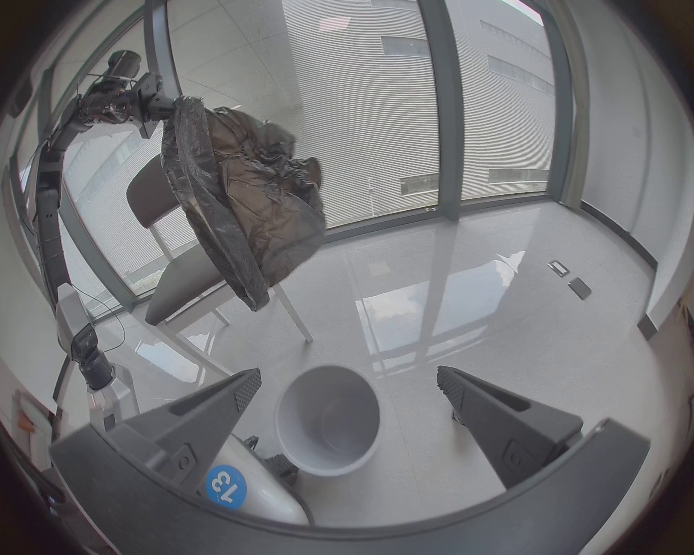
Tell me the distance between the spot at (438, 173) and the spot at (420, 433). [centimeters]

About 141.3 cm.

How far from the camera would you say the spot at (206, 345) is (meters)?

About 0.773 m.

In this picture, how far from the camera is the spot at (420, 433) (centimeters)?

About 40.8 cm.

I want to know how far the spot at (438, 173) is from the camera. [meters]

About 1.107 m.

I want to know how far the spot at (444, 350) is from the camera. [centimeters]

About 57.8 cm.

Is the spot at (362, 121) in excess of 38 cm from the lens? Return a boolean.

True

